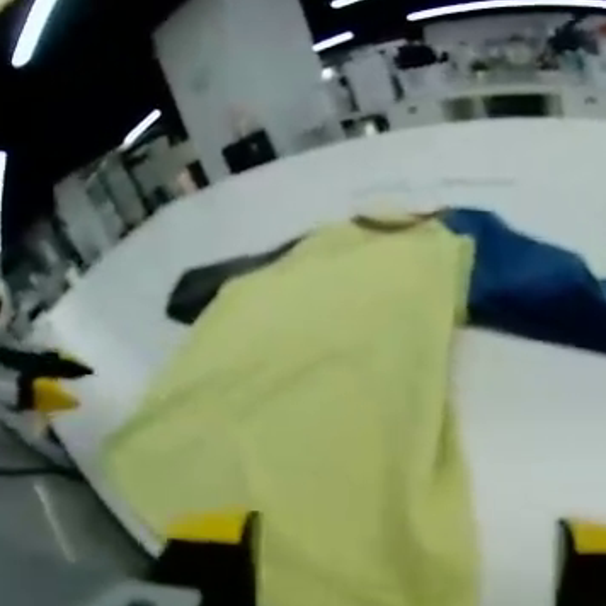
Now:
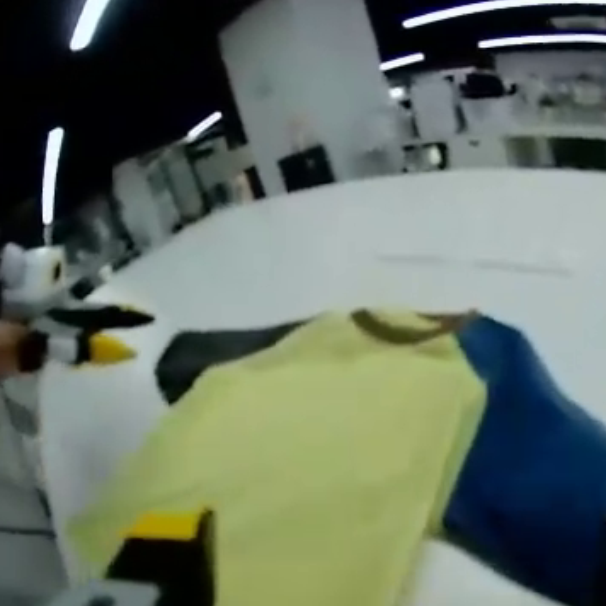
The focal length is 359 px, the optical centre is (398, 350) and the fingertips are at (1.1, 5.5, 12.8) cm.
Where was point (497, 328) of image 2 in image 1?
[470, 213]
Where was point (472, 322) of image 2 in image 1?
[449, 212]
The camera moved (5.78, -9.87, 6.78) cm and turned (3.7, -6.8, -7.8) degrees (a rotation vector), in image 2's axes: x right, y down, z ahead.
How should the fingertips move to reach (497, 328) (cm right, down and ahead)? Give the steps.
Same point in image 1: (470, 213)
Lens distortion: too large to triangulate
Depth by eye ≈ 30.1 cm
Right of the camera ≈ 8.5 cm
Down from the camera ≈ -1.9 cm
From the fingertips = (right, down, depth) - fingertips = (8.5, -1.9, 30.1) - (1.1, 5.5, 12.8) = (7.4, -7.4, 17.3) cm
Would the fingertips close on that exact spot? no
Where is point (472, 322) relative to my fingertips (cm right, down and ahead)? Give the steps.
Same point in image 1: (449, 212)
Lens distortion: too large to triangulate
Depth by eye ≈ 31.7 cm
Right of the camera = (x - centre x) × depth / focal length = (472 - 398) × 31.7 / 359 = 6.5 cm
Down from the camera = (y - centre y) × depth / focal length = (322 - 350) × 31.7 / 359 = -2.5 cm
From the fingertips = (right, down, depth) - fingertips = (6.5, -2.5, 31.7) - (1.1, 5.5, 12.8) = (5.4, -8.0, 18.9) cm
Would the fingertips close on that exact spot? no
